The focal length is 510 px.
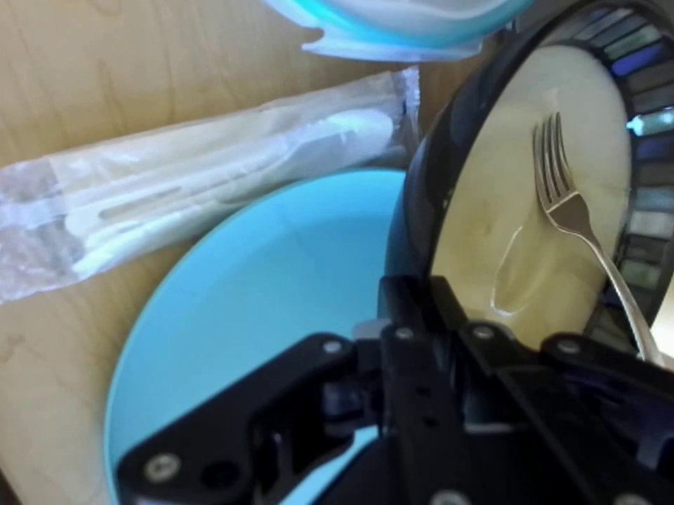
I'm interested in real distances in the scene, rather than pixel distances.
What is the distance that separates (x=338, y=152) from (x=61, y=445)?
0.191 m

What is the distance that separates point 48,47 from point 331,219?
0.144 meters

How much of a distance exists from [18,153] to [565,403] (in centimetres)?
20.5

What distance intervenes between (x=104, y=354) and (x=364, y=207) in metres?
0.146

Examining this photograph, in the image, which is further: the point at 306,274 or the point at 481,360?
the point at 306,274

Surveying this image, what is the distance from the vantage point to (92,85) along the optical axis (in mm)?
202

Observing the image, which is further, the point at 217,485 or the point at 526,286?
the point at 526,286

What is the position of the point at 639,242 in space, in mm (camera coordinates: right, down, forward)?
(143, -5, 250)

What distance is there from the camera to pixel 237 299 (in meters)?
0.254

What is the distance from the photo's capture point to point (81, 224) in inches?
8.20

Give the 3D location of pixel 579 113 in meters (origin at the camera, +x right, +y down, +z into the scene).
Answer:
(0.100, -0.058, 0.218)

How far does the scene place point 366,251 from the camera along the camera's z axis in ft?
0.931

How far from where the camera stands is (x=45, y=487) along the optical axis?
23.8 centimetres

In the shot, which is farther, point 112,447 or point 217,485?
point 112,447

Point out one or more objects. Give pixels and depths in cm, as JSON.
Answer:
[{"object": "blue plate", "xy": [258, 280], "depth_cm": 25.7}, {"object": "wrapped cutlery packet", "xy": [216, 176], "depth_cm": 22.8}, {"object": "fork", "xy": [571, 210], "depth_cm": 23.3}]

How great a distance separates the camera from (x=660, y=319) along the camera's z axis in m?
0.393

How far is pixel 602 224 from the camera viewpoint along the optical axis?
0.805 ft

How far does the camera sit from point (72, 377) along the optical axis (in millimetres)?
229
